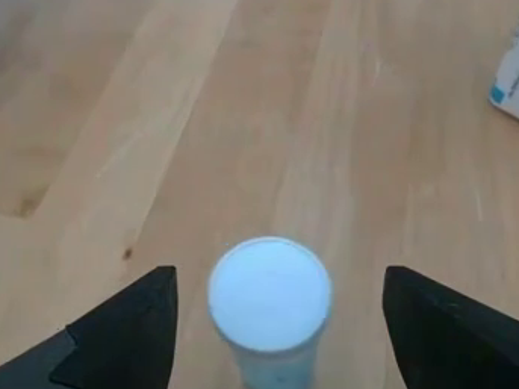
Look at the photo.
Would you mind estimating how wide the white cap at column 270, row 288 is in cm? 2.6cm
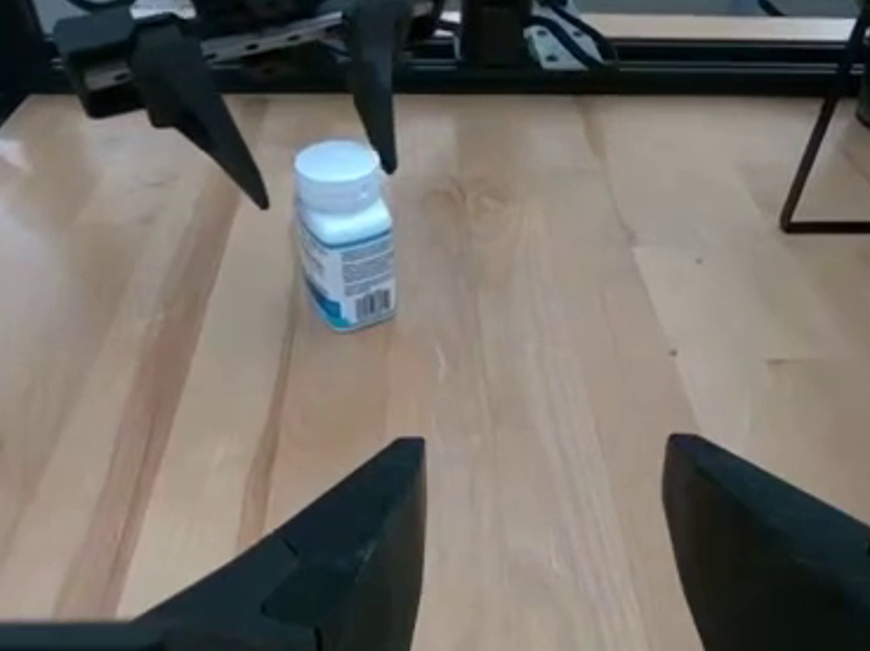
Would you mind estimating how wide the vial at column 343, row 222 is in cm? 4.6cm
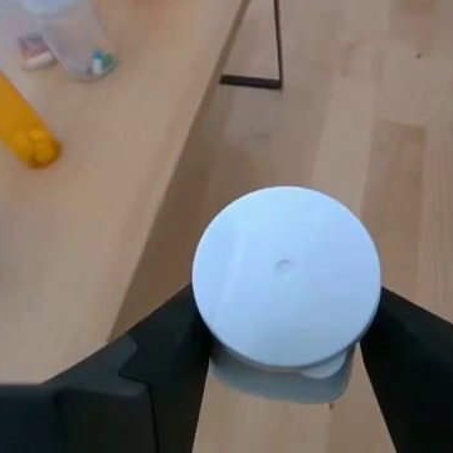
Would you mind estimating how wide the round cap at column 287, row 264 is in cm? 3.8cm
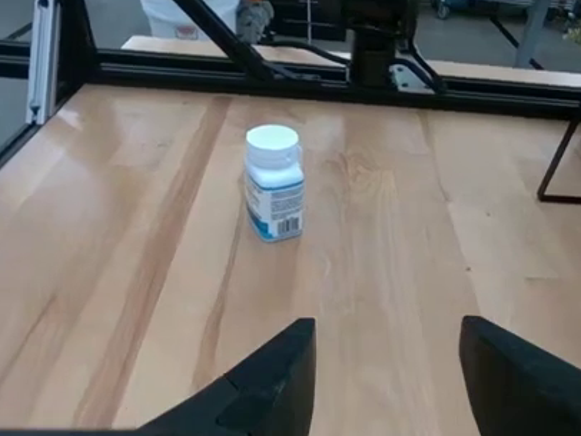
Would you mind estimating how wide the wide white bottle at column 275, row 180 is in cm? 4.5cm
